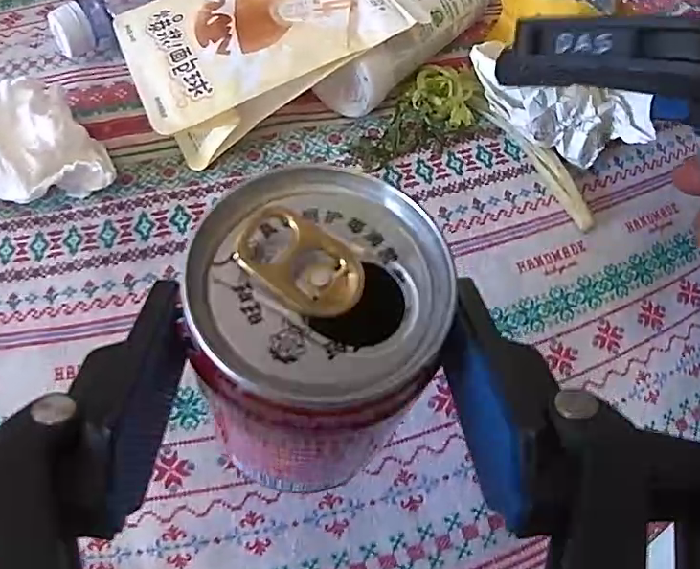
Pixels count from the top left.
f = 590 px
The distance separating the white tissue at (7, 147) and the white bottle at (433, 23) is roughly 23.0 cm.
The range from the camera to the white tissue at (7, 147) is 23.1 cm.
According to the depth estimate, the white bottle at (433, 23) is 29.5 cm from the camera.
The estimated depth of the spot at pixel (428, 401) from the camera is 23.7 cm.
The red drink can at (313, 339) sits 9.8 cm from the camera.
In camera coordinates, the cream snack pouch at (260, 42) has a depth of 25.9 cm.
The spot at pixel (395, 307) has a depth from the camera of 10.4 cm.
